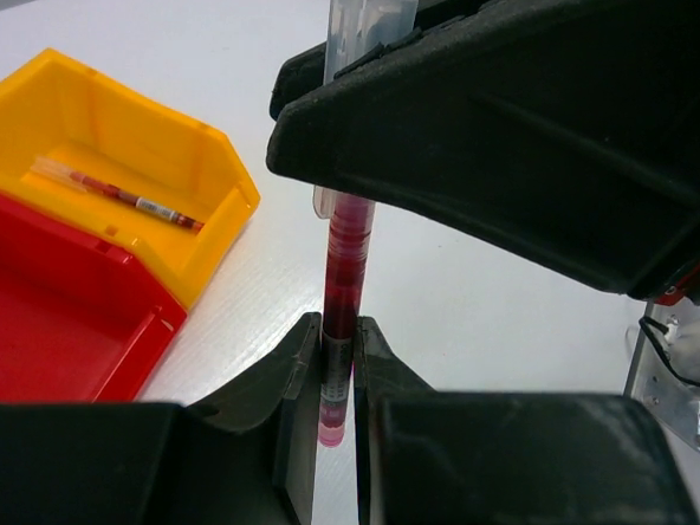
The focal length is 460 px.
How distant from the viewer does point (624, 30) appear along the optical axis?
7.0 cm

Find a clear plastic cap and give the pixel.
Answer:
(380, 23)

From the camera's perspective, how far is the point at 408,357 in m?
0.395

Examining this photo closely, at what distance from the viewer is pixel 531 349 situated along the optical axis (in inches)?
17.46

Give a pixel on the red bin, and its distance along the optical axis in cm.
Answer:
(45, 326), 30.9 cm

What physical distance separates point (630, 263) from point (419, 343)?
0.321 meters

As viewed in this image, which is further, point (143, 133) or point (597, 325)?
point (597, 325)

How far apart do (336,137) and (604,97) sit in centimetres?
4.6

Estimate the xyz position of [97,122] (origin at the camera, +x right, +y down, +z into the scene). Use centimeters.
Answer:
(-19.7, -10.9, 36.2)

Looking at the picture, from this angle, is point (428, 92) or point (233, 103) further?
point (233, 103)

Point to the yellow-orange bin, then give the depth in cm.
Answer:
(228,202), 35.6 cm

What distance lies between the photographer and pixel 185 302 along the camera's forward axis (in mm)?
315

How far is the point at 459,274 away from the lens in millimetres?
461

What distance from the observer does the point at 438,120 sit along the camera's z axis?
0.080m

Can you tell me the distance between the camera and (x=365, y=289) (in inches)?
16.36

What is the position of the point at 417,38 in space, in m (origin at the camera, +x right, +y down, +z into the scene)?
(0.013, -0.043, 0.088)

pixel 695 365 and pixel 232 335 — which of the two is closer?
pixel 232 335

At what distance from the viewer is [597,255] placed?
0.308 ft

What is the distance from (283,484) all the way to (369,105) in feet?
0.198

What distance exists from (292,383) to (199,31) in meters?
0.525
